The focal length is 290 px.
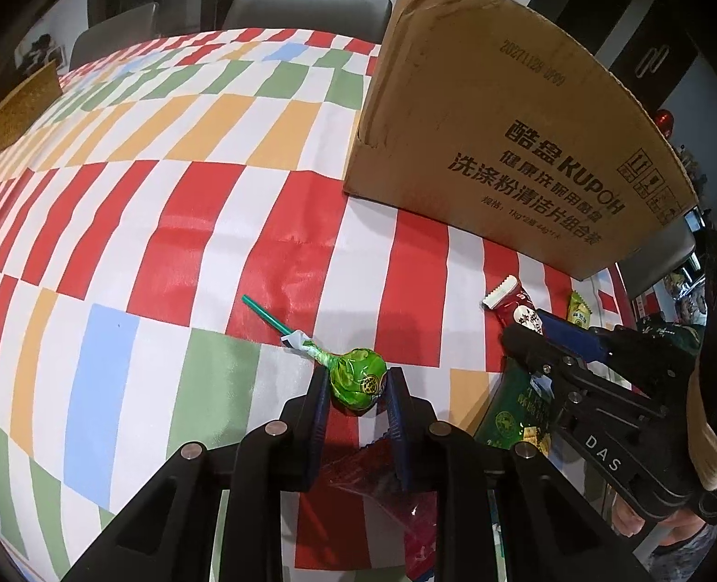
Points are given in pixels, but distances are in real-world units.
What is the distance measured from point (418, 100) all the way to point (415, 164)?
41 mm

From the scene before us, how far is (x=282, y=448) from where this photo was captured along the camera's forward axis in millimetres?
68

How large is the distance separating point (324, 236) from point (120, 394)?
0.142m

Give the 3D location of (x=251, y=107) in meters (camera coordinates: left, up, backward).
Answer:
(0.096, 0.168, -0.206)

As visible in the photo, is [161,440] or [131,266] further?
[131,266]

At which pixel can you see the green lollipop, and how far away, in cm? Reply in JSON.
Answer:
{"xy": [358, 380], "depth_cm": 10.6}

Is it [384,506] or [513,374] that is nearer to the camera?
[384,506]

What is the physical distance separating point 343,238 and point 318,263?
0.022m

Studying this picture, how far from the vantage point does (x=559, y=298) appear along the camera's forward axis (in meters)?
0.190

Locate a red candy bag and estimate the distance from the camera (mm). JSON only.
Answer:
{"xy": [388, 488], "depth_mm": 93}

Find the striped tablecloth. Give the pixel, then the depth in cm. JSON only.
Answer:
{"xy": [175, 220], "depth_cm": 14.3}

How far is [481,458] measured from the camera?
64 mm

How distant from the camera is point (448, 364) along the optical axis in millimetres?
145

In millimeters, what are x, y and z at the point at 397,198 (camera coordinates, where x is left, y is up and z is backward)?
(-25, 59, -172)

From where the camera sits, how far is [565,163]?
113 mm

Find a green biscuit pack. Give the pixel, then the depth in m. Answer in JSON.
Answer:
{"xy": [513, 410], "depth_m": 0.117}

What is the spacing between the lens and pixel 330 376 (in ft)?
0.369

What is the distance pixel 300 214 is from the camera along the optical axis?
16.3 centimetres

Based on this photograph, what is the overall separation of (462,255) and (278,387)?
13.9 centimetres

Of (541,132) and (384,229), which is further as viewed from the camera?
(384,229)

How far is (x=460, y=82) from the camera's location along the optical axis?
0.093 m
